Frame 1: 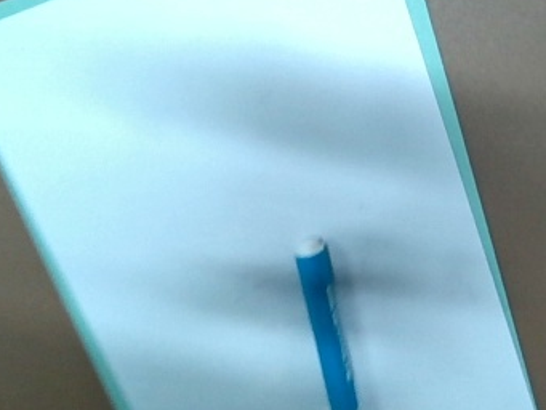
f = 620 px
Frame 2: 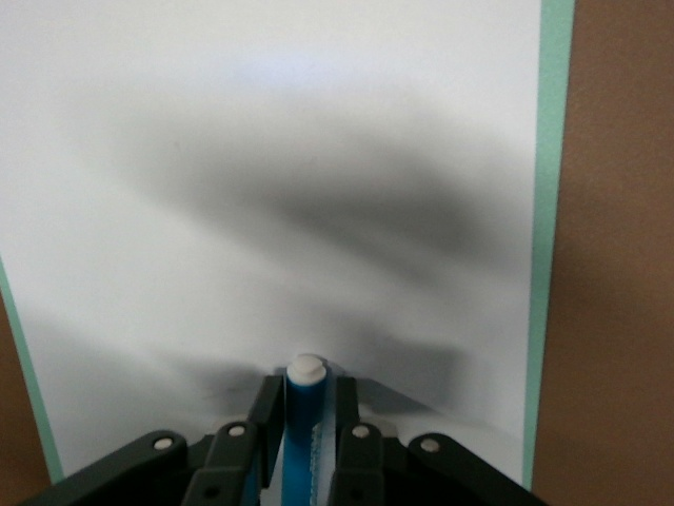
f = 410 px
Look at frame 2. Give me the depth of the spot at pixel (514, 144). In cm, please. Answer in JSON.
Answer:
{"value_cm": 13.5}
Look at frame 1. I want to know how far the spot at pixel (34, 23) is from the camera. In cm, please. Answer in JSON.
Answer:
{"value_cm": 30.9}
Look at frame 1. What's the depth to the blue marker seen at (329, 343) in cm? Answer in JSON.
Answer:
{"value_cm": 31.9}
